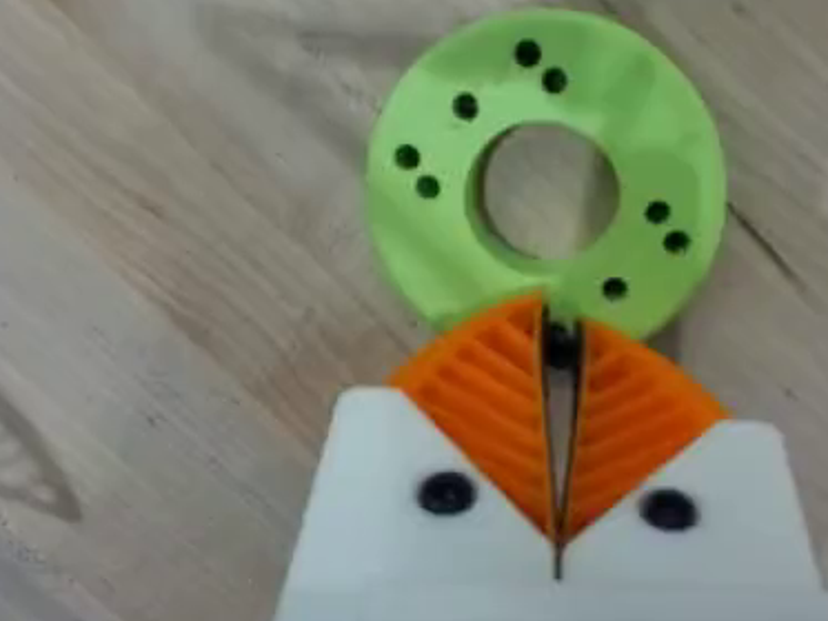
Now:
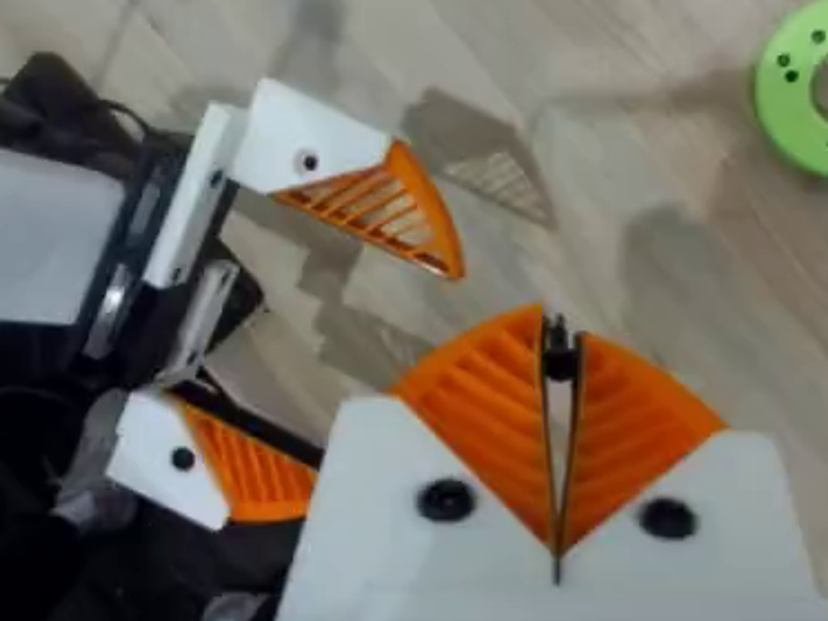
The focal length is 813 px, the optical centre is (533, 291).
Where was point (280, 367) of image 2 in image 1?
out of view
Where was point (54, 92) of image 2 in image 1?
out of view
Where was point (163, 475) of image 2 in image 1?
out of view
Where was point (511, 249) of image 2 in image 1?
[11, 553]
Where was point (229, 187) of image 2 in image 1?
out of view
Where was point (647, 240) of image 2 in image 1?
[240, 526]
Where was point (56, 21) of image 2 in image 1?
out of view
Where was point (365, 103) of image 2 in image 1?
out of view
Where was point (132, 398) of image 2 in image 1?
out of view
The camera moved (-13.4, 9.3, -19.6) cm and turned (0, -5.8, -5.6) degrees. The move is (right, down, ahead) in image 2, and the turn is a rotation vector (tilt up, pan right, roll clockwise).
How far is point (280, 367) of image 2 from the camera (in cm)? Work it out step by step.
Same point in image 1: out of view, so can't triangulate
Estimated depth: about 52.0 cm
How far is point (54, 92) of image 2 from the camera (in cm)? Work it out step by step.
Same point in image 1: out of view, so can't triangulate
Estimated depth: about 49.1 cm
